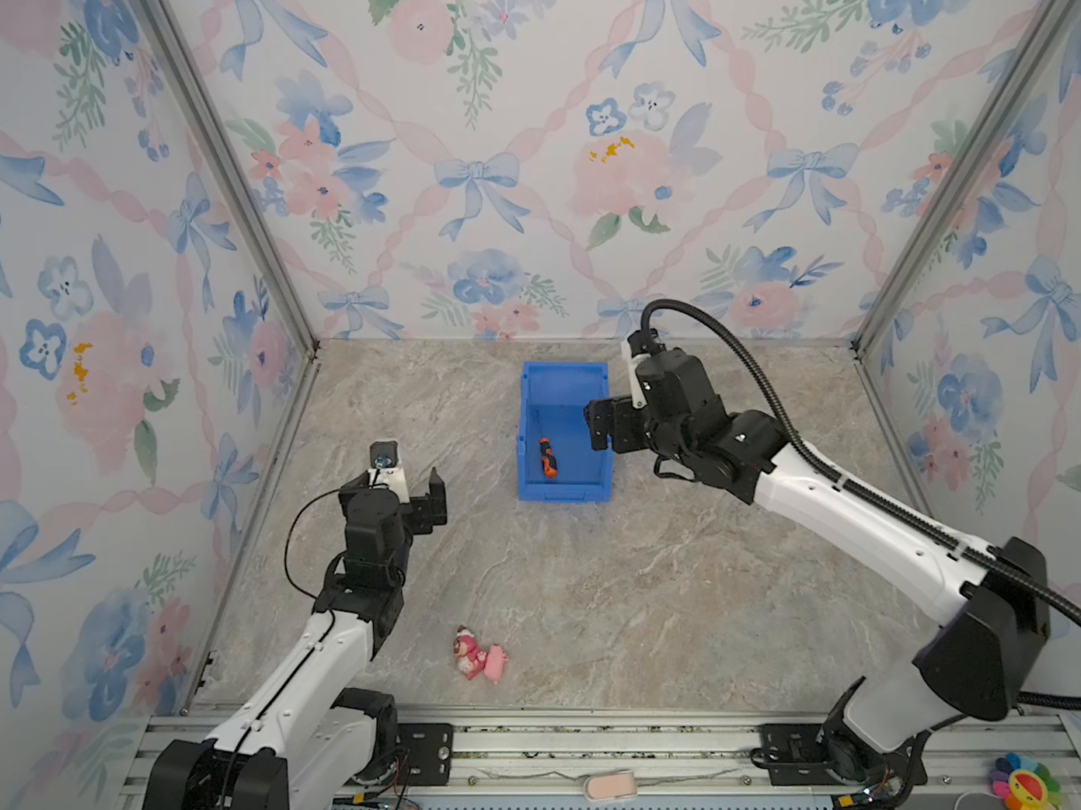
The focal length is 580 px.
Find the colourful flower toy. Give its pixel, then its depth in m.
(1030, 789), 0.715 m
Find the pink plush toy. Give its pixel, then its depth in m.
(475, 662), 0.799 m
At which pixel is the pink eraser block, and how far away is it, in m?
(601, 787), 0.705 m
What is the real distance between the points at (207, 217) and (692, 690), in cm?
101.8
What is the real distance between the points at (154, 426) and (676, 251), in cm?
88.8
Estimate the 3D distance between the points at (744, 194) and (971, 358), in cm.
46.3
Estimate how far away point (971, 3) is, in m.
0.778
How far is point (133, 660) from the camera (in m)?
0.742
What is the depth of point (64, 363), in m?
0.622
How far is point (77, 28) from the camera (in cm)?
65.8
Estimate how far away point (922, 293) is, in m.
1.077
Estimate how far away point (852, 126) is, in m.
0.908
